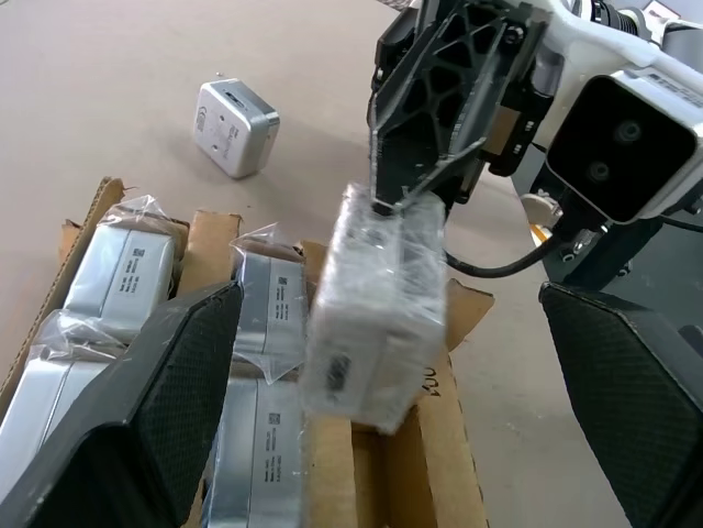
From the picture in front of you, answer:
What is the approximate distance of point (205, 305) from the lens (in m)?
0.08

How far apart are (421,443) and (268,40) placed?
329 mm

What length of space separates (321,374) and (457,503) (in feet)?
0.26

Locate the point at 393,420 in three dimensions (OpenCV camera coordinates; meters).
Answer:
(0.009, 0.033, 0.092)

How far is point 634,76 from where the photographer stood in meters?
0.13

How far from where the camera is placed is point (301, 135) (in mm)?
289

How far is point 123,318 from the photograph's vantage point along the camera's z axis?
4.69 inches

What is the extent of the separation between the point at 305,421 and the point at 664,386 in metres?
0.09

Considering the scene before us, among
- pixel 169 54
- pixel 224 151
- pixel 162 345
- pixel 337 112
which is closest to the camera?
pixel 162 345

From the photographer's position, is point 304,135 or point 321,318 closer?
point 321,318

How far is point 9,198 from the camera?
175mm

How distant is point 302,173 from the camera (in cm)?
26.6

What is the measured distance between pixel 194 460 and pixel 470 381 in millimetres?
168

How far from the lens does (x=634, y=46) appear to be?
0.13 meters

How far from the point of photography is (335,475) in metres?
0.12

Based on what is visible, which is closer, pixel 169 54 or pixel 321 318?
pixel 321 318

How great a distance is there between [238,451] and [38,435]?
44 mm

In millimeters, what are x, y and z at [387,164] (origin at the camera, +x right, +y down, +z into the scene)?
(7, -22, 92)

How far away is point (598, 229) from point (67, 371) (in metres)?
0.18

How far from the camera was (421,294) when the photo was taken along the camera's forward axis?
0.264 feet

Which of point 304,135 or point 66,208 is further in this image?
point 304,135

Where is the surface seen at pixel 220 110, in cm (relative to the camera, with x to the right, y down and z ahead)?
(-6.7, -8.0, 21.8)

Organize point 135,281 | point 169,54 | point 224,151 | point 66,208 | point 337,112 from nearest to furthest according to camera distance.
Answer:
point 135,281 < point 66,208 < point 224,151 < point 169,54 < point 337,112
